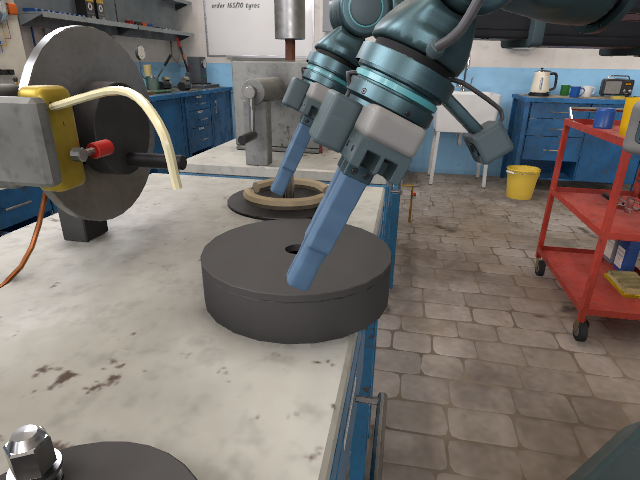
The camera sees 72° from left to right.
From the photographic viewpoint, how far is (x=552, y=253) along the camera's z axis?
7.911ft

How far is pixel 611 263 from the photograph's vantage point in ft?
7.458

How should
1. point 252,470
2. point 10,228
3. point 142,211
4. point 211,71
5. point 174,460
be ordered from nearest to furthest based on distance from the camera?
point 174,460 < point 252,470 < point 142,211 < point 10,228 < point 211,71

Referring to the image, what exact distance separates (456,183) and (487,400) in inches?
124.93

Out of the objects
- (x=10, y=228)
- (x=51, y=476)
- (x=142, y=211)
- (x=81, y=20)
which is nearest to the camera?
(x=51, y=476)

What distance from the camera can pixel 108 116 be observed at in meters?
0.548

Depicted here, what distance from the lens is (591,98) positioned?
12.534 ft

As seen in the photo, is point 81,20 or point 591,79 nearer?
point 81,20

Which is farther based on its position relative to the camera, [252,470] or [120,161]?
[120,161]

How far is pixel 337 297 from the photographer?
15.81 inches

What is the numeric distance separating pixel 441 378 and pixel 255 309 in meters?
1.428

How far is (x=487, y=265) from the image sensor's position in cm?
258.9

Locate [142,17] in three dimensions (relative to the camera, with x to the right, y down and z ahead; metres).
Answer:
(-1.669, -2.092, 4.110)

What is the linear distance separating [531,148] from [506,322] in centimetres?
258.2

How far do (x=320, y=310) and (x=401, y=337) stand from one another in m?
1.572

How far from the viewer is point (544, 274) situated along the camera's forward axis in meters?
2.486

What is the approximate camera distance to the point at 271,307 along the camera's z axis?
0.398 meters

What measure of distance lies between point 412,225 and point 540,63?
2404 millimetres

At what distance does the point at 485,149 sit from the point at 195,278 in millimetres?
367

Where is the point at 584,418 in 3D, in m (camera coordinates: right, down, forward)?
(0.889, 0.600, 1.469)

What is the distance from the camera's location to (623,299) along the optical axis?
194.2 centimetres

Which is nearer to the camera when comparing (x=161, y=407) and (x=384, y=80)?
(x=384, y=80)

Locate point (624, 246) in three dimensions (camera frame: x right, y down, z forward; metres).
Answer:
(1.494, 0.032, 2.144)
